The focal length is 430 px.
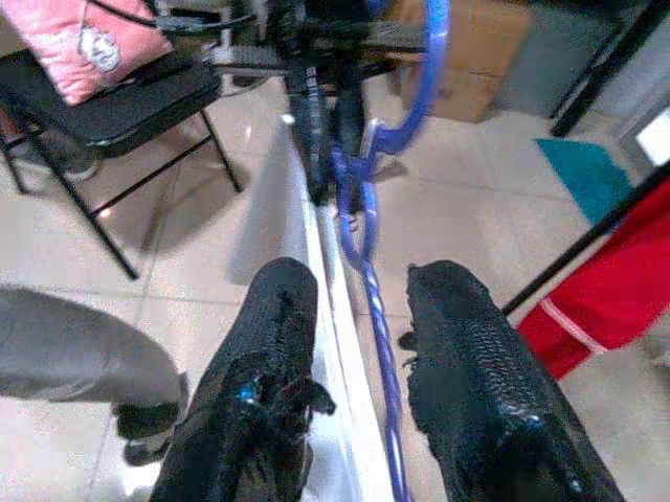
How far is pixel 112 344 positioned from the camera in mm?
427

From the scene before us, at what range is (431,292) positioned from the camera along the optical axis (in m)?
0.086

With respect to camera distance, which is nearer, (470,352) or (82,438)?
(470,352)

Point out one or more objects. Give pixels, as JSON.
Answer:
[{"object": "blue hanger", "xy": [428, 92]}]

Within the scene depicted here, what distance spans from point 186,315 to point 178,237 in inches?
9.48

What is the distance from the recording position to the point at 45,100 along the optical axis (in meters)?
0.849

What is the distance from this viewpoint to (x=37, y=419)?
84.6 cm

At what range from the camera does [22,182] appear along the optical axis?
1.128m

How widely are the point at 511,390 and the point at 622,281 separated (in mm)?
553

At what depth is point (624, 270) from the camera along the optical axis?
1.664 feet

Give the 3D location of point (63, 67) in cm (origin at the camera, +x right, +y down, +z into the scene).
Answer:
(-54.1, -35.3, 83.6)

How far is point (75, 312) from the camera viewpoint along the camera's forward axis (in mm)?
399

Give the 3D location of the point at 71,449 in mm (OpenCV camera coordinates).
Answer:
(-520, 406, 827)

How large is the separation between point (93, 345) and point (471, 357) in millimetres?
429

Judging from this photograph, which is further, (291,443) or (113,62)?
(113,62)

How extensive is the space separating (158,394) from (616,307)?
1.887 ft

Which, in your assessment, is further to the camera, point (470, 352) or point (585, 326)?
point (585, 326)

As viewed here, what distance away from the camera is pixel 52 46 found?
2.696 feet
